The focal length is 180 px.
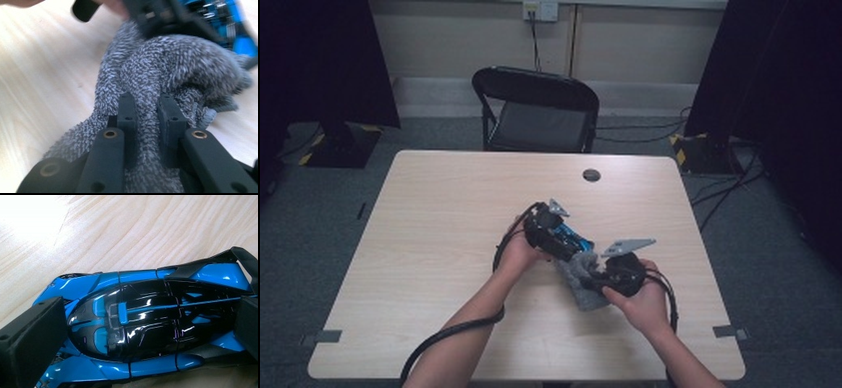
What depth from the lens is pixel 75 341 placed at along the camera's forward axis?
91 millimetres

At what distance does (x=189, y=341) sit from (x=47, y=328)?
66 mm

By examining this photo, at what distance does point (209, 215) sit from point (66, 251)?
13.8 centimetres

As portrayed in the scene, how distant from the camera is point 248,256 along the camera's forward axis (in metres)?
0.103

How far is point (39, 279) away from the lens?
136 millimetres

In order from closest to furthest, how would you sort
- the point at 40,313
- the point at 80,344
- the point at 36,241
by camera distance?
1. the point at 40,313
2. the point at 80,344
3. the point at 36,241

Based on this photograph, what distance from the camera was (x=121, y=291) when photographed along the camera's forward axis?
0.322 feet

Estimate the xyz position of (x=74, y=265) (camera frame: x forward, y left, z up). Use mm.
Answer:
(141, 44, 21)

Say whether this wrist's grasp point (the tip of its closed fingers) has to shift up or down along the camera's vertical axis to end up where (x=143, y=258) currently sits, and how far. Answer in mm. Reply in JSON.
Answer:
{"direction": "up", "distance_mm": 34}

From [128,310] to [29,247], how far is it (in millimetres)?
114

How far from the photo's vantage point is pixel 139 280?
104 mm

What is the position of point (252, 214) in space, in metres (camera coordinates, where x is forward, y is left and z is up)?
(0.169, -0.122, 0.076)

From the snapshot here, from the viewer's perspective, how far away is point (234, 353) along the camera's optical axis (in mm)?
87

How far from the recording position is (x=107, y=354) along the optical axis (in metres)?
0.089

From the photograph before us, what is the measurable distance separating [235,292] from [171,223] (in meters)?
0.092

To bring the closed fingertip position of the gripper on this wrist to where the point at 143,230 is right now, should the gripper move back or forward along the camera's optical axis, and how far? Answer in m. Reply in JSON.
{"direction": "forward", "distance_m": 0.045}

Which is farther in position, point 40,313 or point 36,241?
point 36,241

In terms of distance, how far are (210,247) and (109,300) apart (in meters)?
0.107

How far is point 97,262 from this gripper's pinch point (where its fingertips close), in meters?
0.058

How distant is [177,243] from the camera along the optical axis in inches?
5.97

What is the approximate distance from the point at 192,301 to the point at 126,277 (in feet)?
0.136

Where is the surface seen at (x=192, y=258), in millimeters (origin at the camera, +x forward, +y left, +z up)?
(145, -54, 28)

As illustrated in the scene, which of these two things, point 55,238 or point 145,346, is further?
point 55,238

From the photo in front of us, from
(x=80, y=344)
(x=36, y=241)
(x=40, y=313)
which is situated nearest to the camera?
(x=40, y=313)

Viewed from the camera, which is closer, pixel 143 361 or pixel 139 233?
pixel 143 361

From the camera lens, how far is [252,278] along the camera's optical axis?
0.102 meters

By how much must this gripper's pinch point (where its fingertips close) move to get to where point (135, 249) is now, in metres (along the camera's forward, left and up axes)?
(0.036, 0.008, 0.043)
